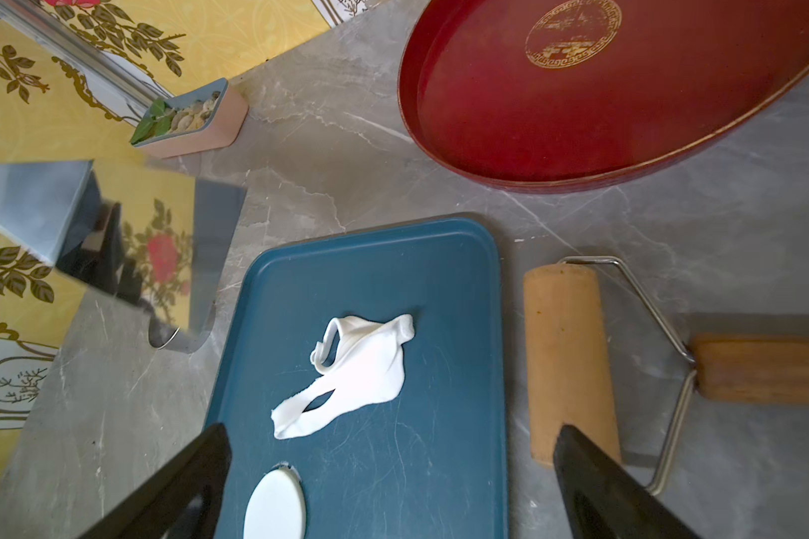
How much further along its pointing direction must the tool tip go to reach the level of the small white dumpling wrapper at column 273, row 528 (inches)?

2.9in along the approach axis.

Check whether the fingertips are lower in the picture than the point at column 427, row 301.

Yes.

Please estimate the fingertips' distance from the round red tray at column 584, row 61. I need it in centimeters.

Roughly 30.0cm.

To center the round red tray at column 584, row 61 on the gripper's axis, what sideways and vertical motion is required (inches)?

The alignment correction needed for the round red tray at column 584, row 61 in gripper coordinates is 6.1in right and 3.7in up.

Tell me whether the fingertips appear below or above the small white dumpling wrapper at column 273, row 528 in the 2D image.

In the 2D image, the fingertips are above the small white dumpling wrapper at column 273, row 528.

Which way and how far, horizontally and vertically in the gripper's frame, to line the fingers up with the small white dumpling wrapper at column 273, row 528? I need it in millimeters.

It's 84mm left and 194mm down in the gripper's frame.

